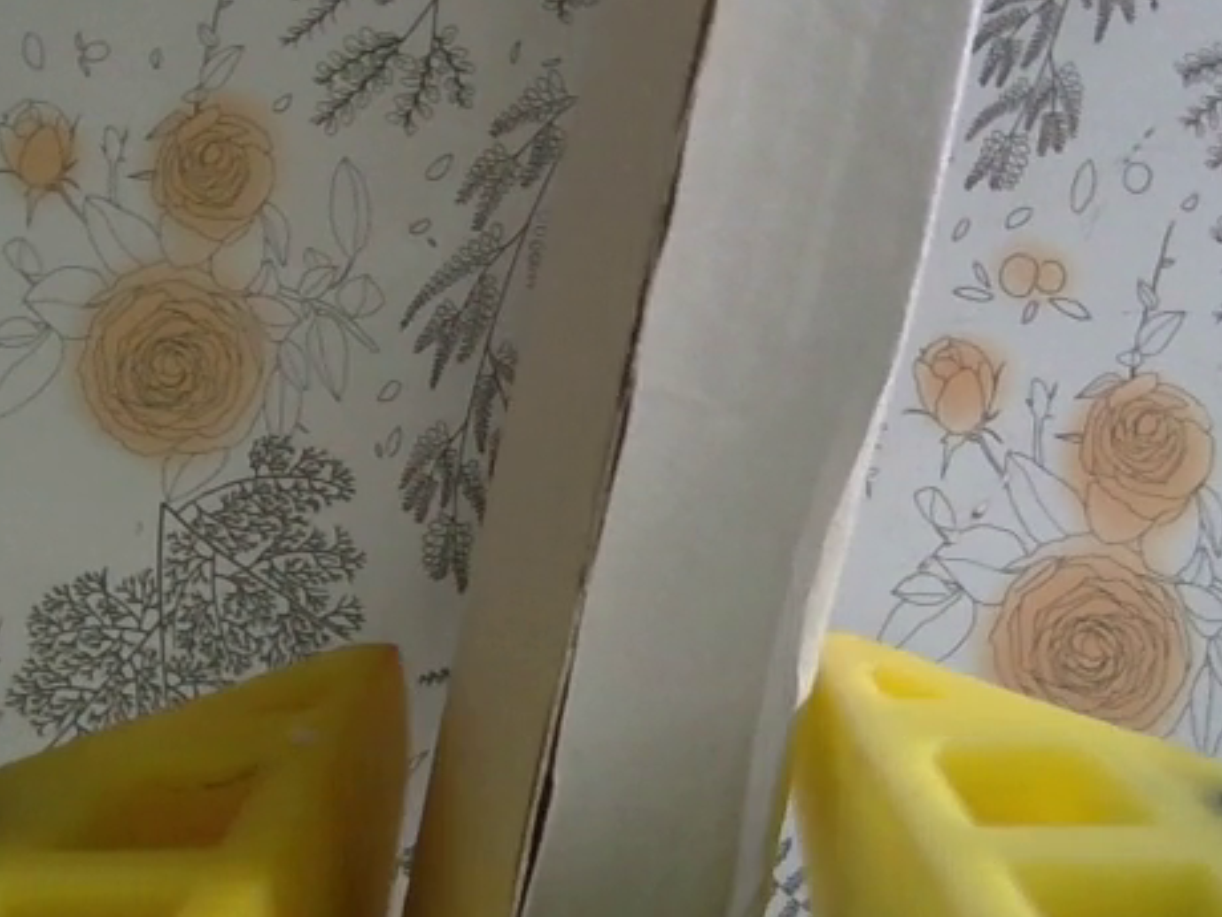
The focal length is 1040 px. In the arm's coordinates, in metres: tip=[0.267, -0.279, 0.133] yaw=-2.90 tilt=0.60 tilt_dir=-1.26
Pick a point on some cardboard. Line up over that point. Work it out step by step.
Cardboard: pixel (702, 384)
Where the gripper would land: (597, 691)
Gap right in the image ≈ 0.009 m
Gap up in the image ≈ 0.025 m
Image right, in the arm's axes = (cos(yaw), sin(yaw)) = (cos(-2.90), sin(-2.90)) = (-0.971, -0.239)
Image up, in the arm's axes = (-sin(yaw), cos(yaw)) = (0.239, -0.971)
Move = gap right × image right + gap up × image up = 0.009 × (-0.971, -0.239) + 0.025 × (0.239, -0.971) = (-0.003, -0.026) m
Target = tip + move = (0.267, -0.279) + (-0.003, -0.026) = (0.264, -0.305) m
Length of the move = √((-0.003)² + (-0.026)²) = 0.026 m
Already lined up (within 0.02 m)? 0.026 ≥ 0.02, so no
